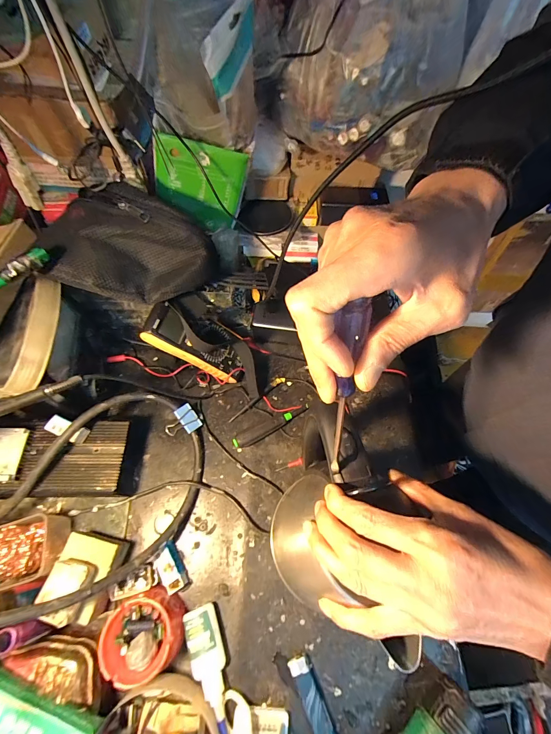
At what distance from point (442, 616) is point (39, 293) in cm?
49.0

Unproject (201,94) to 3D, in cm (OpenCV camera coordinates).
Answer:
(-8.7, -32.2, 35.9)

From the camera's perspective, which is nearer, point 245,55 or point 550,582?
point 550,582

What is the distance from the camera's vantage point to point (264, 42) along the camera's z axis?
0.399 meters

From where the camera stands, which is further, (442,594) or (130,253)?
(130,253)

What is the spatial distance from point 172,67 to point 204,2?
16.5 cm

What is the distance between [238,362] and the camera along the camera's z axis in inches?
20.51

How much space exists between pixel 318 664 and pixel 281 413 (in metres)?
0.310

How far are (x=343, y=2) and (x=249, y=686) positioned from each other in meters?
0.772

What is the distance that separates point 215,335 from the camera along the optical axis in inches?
19.73

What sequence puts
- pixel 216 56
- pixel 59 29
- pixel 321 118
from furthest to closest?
pixel 321 118, pixel 216 56, pixel 59 29

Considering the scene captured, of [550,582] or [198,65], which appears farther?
[198,65]

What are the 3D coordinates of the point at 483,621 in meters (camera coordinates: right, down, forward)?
(0.122, 0.149, 0.178)

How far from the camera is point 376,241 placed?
13.9cm

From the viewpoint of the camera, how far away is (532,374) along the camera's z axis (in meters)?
0.274

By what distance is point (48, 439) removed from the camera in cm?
42.9

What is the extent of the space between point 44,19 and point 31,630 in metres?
0.589

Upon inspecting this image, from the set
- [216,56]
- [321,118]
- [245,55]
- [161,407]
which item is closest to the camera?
[216,56]

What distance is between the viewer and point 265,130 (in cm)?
51.0

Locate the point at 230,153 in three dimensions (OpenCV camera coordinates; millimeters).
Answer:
(-61, -293, 419)

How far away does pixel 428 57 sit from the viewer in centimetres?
34.5

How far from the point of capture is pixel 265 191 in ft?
1.840

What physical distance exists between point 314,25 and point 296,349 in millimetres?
426
